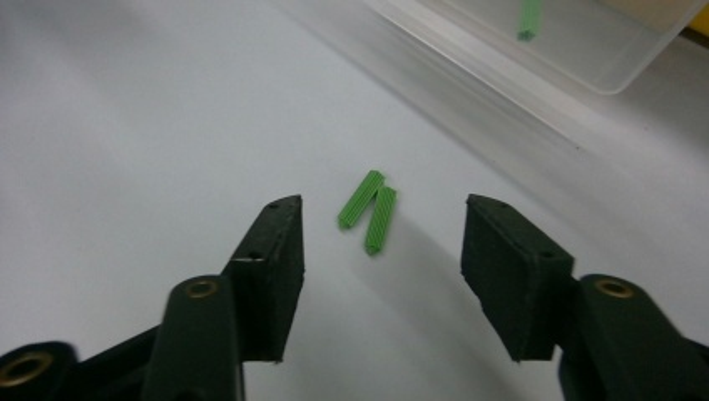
At what distance from the camera does the surface at 550,371 appear (cm)? No need to be exact. Don't use digits.
eleven centimetres
Find the depth of the surface at 562,177. Answer in cm. No need to be exact. Don't use digits.
fourteen centimetres
So how far is the surface at 562,177 from the surface at 631,50 (cm)? No need to be exact. Don't use digits.
seven centimetres
How far back from the lens is the surface at 631,50 (cm)? No need to be exact. Don't use digits.
sixteen centimetres
Compute the depth of the surface at 335,208 in camera coordinates. Answer in cm. No need to be exact. Don't use digits.
fourteen centimetres
How far into the scene is the surface at 485,134, counting from the camera (cm)? No need to be exact. Don't use digits.
fifteen centimetres
